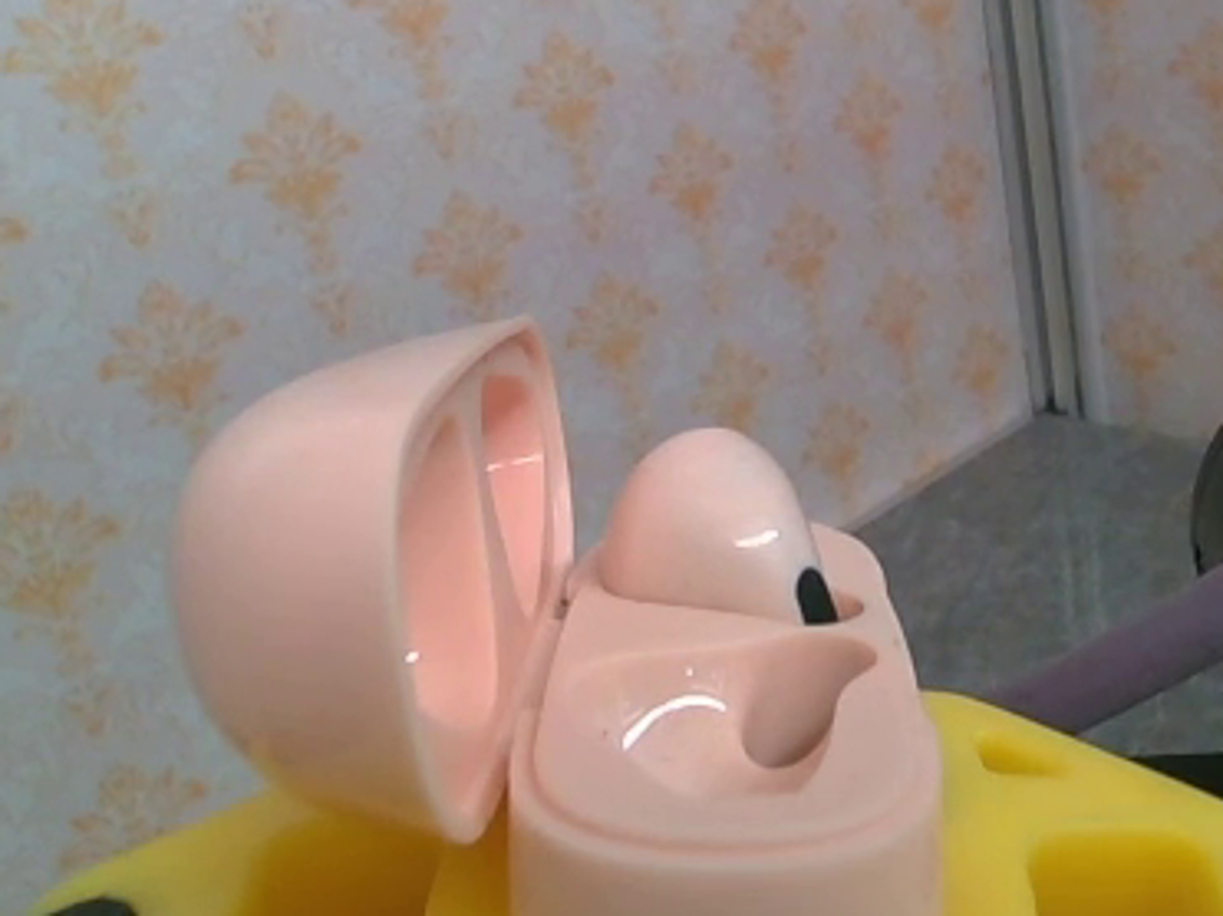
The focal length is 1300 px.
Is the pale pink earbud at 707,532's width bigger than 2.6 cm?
No.
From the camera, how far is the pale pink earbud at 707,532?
Approx. 7.8 cm.
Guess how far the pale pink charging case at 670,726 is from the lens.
Approx. 6.6 cm.
